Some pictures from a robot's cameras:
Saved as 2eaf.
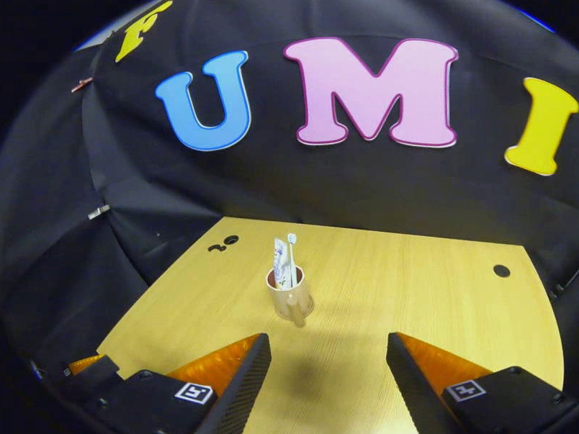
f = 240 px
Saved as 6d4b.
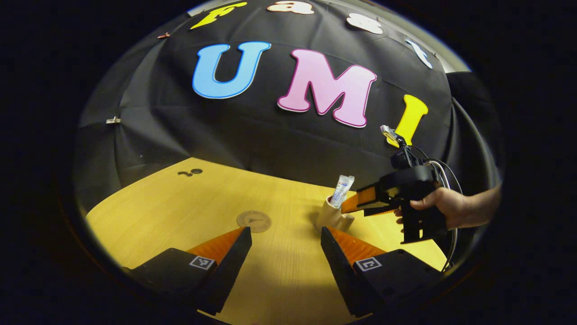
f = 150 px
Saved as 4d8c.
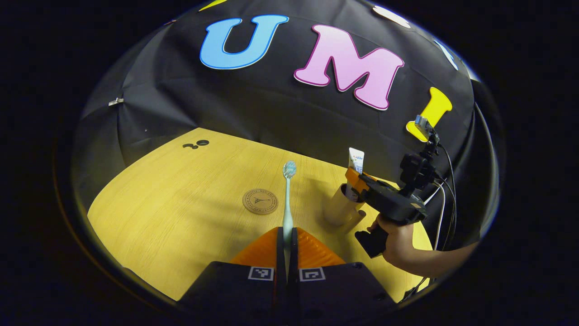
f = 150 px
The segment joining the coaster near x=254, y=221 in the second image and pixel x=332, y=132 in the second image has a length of 18.2 inches.
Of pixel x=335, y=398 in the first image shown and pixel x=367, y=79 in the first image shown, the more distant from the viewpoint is pixel x=367, y=79 in the first image shown.
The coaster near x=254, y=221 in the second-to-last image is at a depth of 13.3 inches.
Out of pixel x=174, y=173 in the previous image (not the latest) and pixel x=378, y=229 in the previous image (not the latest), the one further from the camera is pixel x=174, y=173 in the previous image (not the latest).
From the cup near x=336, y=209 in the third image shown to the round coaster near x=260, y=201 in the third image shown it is 7.3 inches.
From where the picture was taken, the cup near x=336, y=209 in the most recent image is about 12.5 inches away.
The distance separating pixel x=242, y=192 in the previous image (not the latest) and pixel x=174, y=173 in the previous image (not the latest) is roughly 11.9 inches.
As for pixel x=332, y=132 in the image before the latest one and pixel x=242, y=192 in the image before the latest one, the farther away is pixel x=332, y=132 in the image before the latest one.
